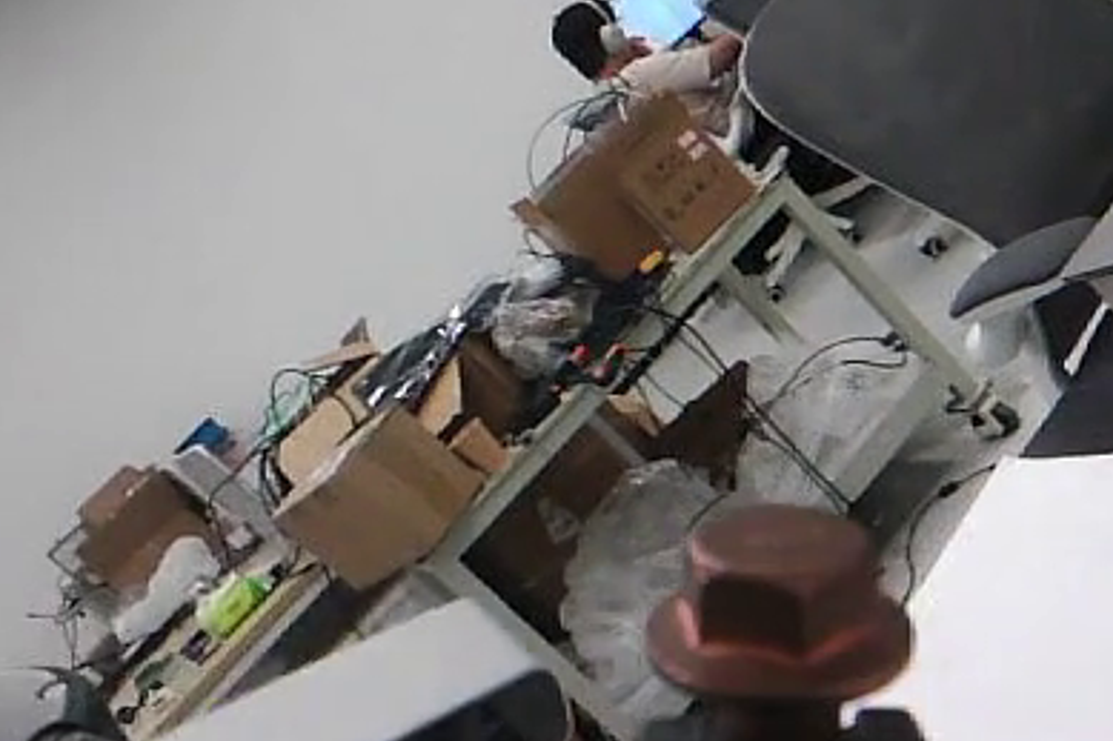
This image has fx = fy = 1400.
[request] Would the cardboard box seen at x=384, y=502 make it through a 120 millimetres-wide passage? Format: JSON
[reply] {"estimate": false}
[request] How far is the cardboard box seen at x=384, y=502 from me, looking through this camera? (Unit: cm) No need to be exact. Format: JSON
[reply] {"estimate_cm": 227}
